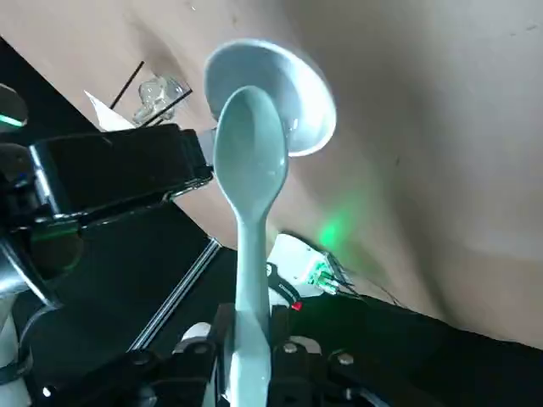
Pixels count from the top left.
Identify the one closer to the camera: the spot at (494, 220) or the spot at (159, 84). the spot at (494, 220)
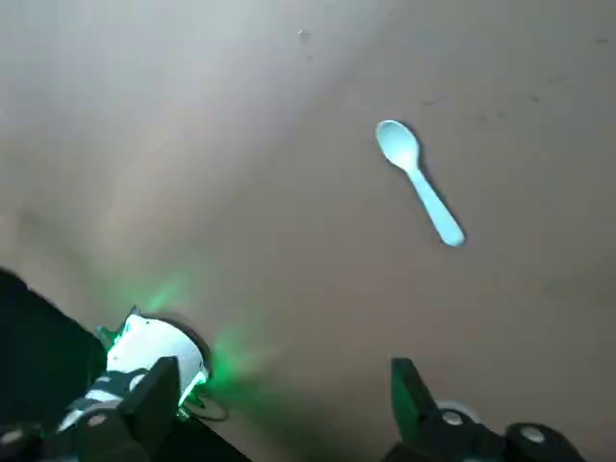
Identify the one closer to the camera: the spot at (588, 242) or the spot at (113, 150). the spot at (588, 242)
